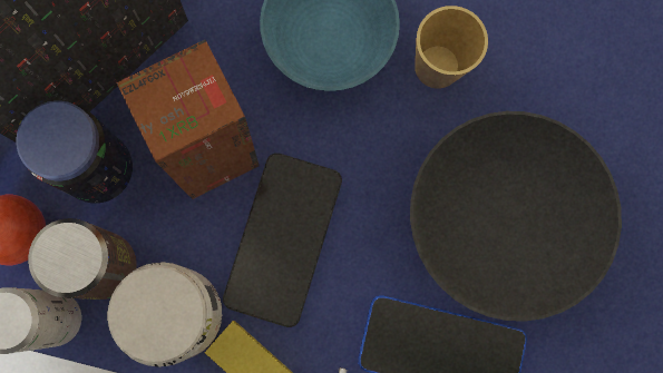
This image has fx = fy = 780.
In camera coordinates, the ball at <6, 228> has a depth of 27.3 in.
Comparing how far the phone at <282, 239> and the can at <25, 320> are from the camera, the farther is the phone.
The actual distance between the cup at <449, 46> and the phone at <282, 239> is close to 10.1 in.
